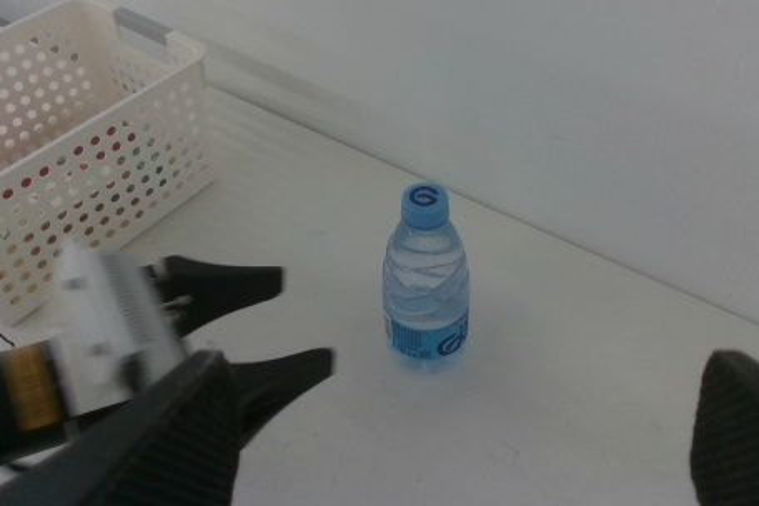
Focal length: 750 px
Give me the width of the bottle, please.
0.059 m
Distance of the bottle from the lens?
0.514 m
How far is the dustbin near [44, 157] from the bottle near [426, 288]?
0.297 m
